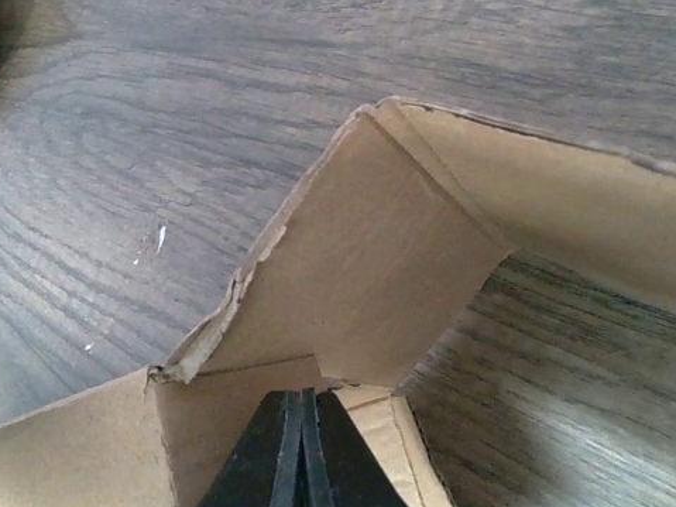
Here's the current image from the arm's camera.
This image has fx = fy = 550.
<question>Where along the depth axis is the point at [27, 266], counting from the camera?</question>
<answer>27.7 centimeters</answer>
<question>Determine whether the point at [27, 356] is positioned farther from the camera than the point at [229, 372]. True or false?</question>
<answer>true</answer>
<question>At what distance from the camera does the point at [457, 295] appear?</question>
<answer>15.2 centimeters</answer>
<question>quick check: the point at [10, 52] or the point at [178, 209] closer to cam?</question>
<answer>the point at [178, 209]</answer>
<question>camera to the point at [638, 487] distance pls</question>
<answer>13.4 centimeters</answer>
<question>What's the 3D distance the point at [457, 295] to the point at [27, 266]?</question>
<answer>23.2 centimeters</answer>
